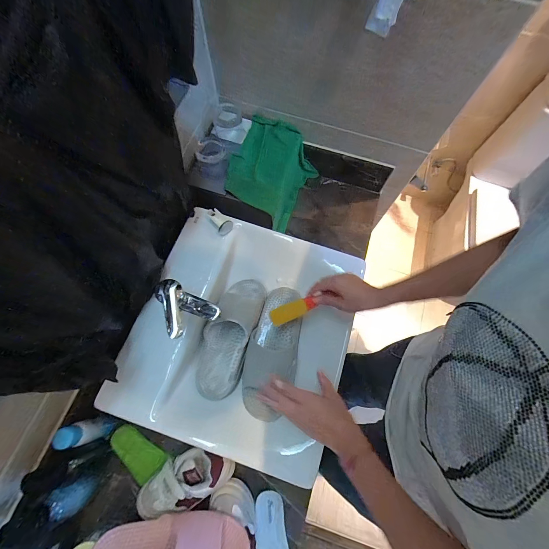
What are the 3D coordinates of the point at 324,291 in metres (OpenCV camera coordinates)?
(0.093, 0.032, 0.515)

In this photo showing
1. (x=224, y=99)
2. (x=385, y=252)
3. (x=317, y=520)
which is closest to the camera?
(x=224, y=99)

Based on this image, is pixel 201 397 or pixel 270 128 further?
pixel 270 128

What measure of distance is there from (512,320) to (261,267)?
0.496 meters

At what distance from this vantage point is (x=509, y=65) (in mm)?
797

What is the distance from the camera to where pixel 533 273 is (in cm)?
18.0

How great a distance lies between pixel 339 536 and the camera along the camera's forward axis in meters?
1.003

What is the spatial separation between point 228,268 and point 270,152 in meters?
0.371

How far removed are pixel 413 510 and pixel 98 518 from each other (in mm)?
563

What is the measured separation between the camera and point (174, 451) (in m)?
0.585

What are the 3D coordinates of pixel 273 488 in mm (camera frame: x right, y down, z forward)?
(-1, 437, 561)

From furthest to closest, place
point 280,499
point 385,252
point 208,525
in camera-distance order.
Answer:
point 385,252
point 280,499
point 208,525

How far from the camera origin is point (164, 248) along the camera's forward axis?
1.781ft

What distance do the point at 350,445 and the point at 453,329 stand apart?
0.255 meters

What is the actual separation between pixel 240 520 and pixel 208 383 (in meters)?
0.255

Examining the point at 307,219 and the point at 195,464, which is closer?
the point at 195,464

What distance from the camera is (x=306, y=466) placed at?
47.8 centimetres

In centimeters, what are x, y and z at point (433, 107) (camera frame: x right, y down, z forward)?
(31.9, -33.6, 54.6)

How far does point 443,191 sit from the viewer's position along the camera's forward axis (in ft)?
4.385

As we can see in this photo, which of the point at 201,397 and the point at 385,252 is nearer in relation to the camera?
the point at 201,397

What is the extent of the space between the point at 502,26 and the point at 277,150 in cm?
48.9

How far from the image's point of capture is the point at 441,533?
0.975 feet

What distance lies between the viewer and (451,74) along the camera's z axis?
1.630 ft
